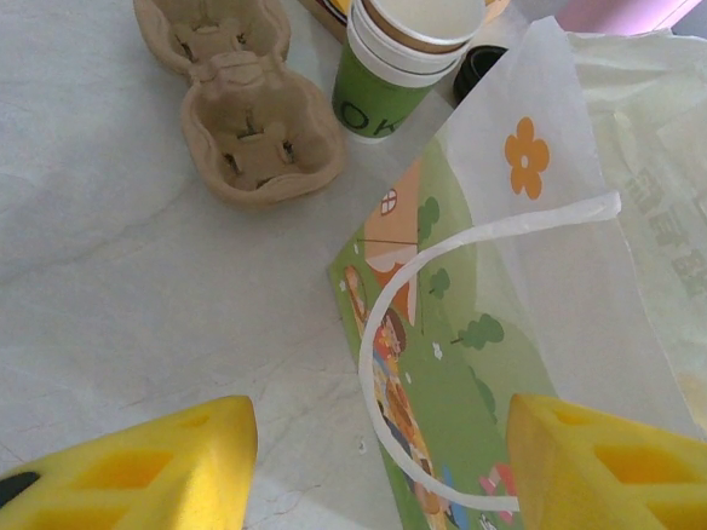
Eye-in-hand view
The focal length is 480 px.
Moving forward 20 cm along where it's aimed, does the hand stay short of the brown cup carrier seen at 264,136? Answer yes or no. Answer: Yes.
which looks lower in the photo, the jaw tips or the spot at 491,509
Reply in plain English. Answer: In the photo, the spot at 491,509 appears lower than the jaw tips.
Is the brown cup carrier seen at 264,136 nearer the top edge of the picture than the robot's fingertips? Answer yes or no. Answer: Yes.
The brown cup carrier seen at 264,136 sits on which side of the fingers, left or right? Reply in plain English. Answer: Left.
